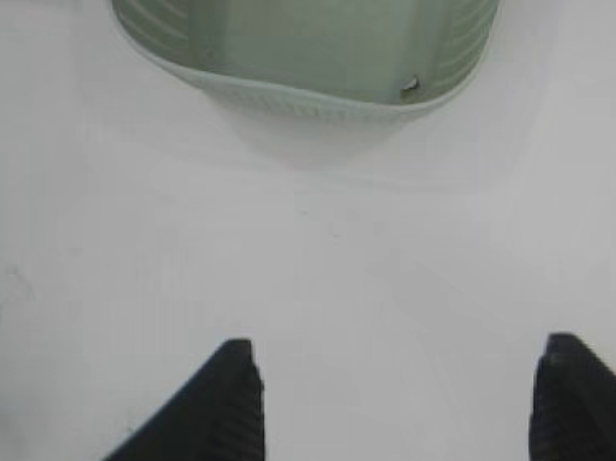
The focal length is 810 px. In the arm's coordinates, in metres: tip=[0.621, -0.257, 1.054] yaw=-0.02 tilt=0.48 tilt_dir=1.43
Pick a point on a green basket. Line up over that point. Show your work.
Green basket: at (466, 9)
Going straight down, the gripper lands at: (351, 269)
Error right in the picture ≈ 0.056 m
Error up in the picture ≈ 0.124 m
Picture right, in the arm's axes = (cos(yaw), sin(yaw)) = (cos(-0.02), sin(-0.02)) = (1.000, -0.020)
Picture up, in the arm's axes = (-sin(yaw), cos(yaw)) = (0.020, 1.000)
Move = error right × picture right + error up × picture up = 0.056 × (1.000, -0.020) + 0.124 × (0.020, 1.000) = (0.058, 0.123) m
Target = tip + move = (0.621, -0.257) + (0.058, 0.123) = (0.679, -0.134) m
Length of the move = √(0.058² + 0.123²) = 0.136 m
Lined up already (within 0.02 m)? 0.136 ≥ 0.02, so no
